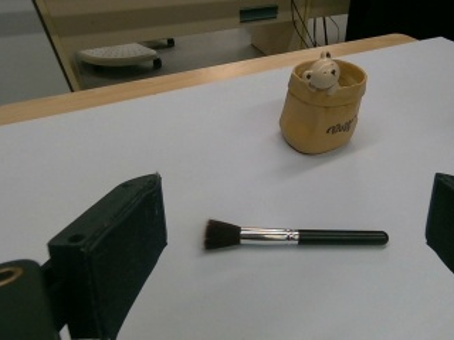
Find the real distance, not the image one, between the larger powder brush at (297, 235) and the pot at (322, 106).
5.0 inches.
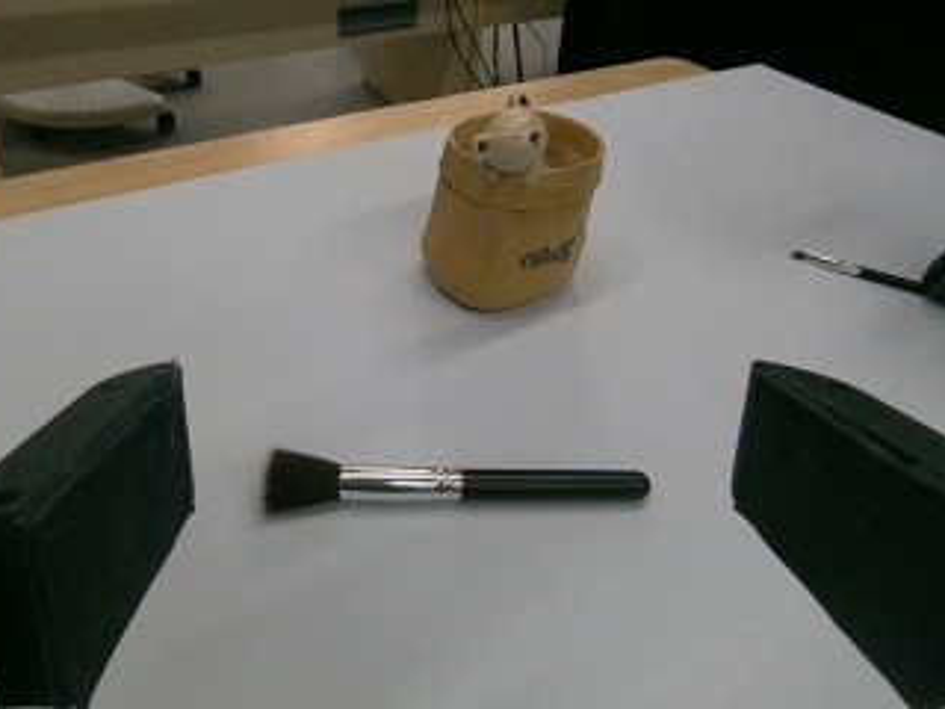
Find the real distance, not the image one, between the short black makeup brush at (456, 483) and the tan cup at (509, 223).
4.9 inches.
